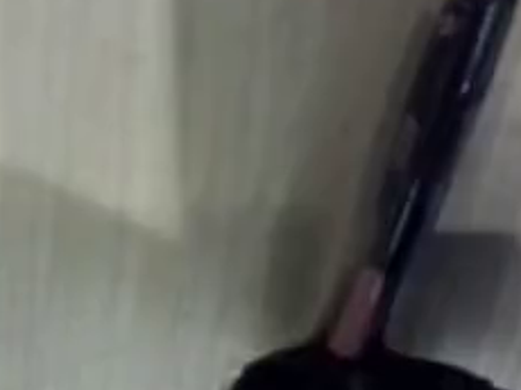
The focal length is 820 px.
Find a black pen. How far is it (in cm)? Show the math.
Pixel: (472, 26)
Opposite edges: (396, 142), (453, 163)
Size in pixels = √((453 − 396)² + (163 − 142)²) = 61 px
True size ≈ 1.3 cm
Depth = focal length × true size ÷ size in pixels = 820 × 1.3 ÷ 61 = 17.5 cm
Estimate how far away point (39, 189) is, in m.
0.187
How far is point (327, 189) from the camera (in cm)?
18.8
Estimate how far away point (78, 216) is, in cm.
19.0
